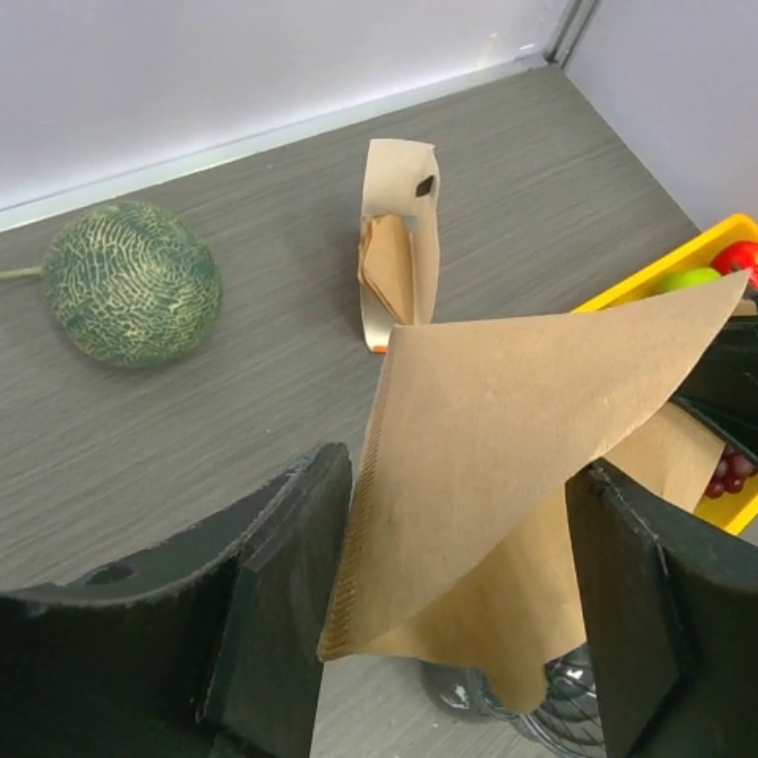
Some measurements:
teleop check: sideways distance from claw to the paper at (400, 248)?
Left 5.7 cm

left or right to line up w/ the green textured ball?
Left

Tell me the distance from the camera to the paper at (400, 248).
56.3 cm

